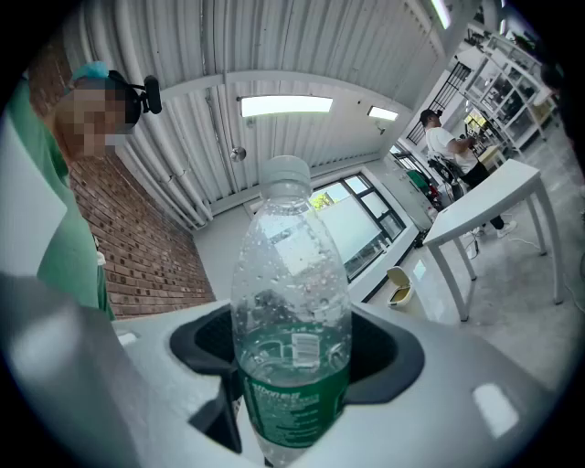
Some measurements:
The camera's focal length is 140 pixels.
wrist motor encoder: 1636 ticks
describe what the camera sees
A fisheye view of a clear plastic bottle with a green label at the gripper, in a workshop-like room with a brick wall, a white stool or table, and people nearby.
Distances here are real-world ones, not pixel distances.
Based on this photo, what's the distance between the point at x=167, y=246 and the point at x=351, y=172? No need to be exact.
427 centimetres
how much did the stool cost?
Can't tell from the photo.
How far from the point at x=326, y=210 is the point seen at x=400, y=285? No need to be exact.
229 centimetres
Please report the distance between the lens and the point seen at x=400, y=285. No need to be exact.
109 centimetres
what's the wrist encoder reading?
1636 ticks
